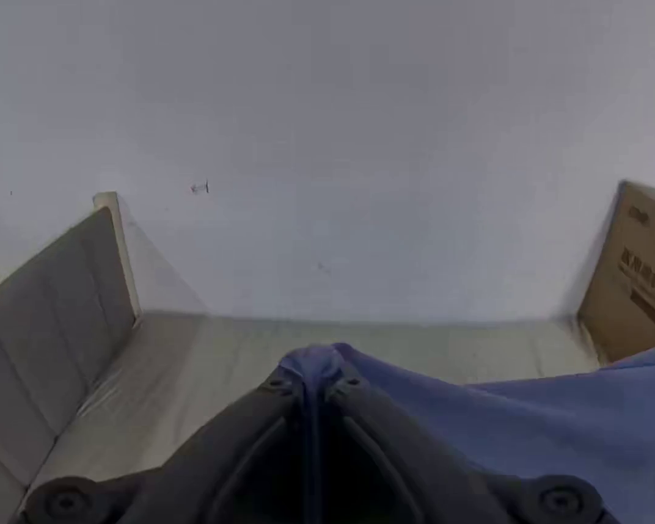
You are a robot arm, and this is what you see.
Guess how far the spot at pixel (131, 78) is from the lens. Tell me briefly. Close to 0.677 m.
At what distance from the camera does the spot at pixel (133, 65) appear? Tell me briefly. Around 0.662 m.
Along the viewing direction, how far away is the spot at pixel (281, 232)? Tell me briefly. Estimated at 0.894 m.
Out of the spot at pixel (253, 309) and the spot at pixel (140, 0), which is closer in? Answer in a sentence. That's the spot at pixel (140, 0).
The spot at pixel (281, 232) and the spot at pixel (140, 0): distance? Tell me briefly. Best guess: 0.700 m.
Taking 1.5 m as the threshold, is the spot at pixel (211, 58) beyond it from the camera? Answer yes or no. no
